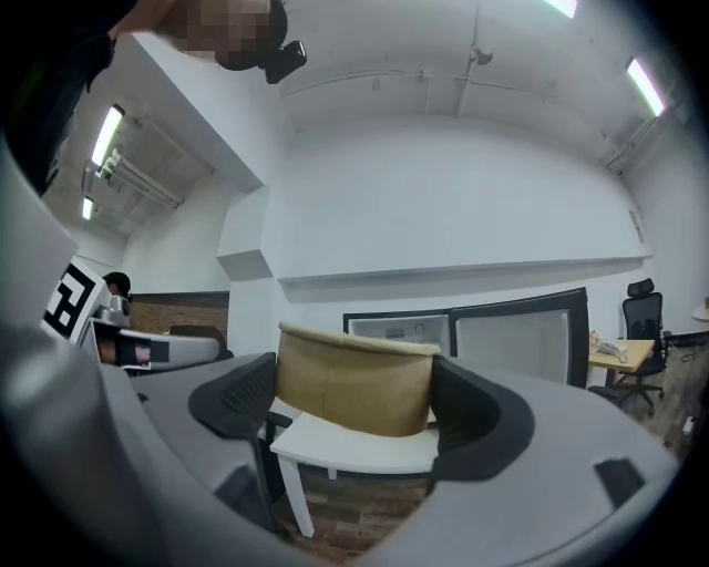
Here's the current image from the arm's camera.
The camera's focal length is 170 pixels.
**Find which of the spot at pixel column 209, row 195 and the spot at pixel column 276, row 152 lies farther from the camera. Reply in plain English.**
That would be the spot at pixel column 209, row 195.

**Find which of the spot at pixel column 353, row 154 and the spot at pixel column 300, row 356 lies farther from the camera. Reply in plain English.**
That would be the spot at pixel column 353, row 154.

**Find which of the spot at pixel column 301, row 174 and the spot at pixel column 419, row 284 lies farther from the camera. Reply in plain English.**
That would be the spot at pixel column 301, row 174.

**Determine whether the spot at pixel column 331, row 186 is located at a distance greater than 290 cm from the camera.**
No

